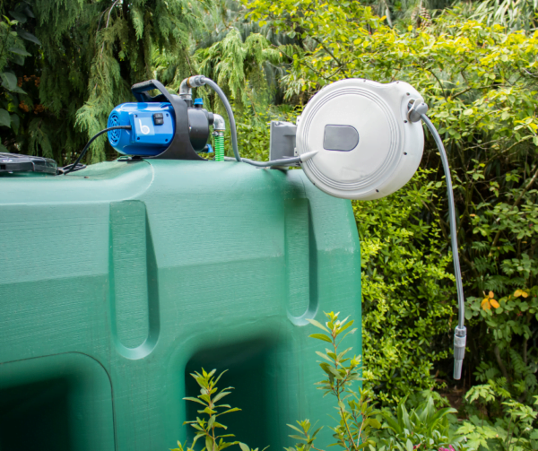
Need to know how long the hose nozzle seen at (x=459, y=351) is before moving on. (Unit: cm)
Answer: approx. 16 cm
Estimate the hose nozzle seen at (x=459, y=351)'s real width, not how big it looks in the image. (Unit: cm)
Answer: approx. 3 cm
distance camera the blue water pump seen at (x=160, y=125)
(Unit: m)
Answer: approx. 1.97 m
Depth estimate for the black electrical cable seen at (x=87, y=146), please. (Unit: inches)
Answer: approx. 83 in
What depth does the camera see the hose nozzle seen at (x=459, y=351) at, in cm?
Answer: approx. 195 cm
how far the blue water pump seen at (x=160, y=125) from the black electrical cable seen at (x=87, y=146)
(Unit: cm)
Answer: approx. 29 cm
